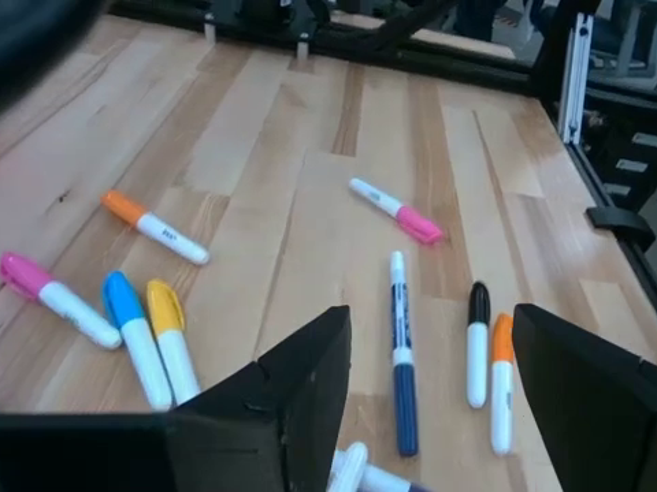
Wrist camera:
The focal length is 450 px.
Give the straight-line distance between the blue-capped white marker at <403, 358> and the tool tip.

About 13.7 cm.

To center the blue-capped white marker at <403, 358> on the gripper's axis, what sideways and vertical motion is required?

Left 0.7 cm, down 8.2 cm.

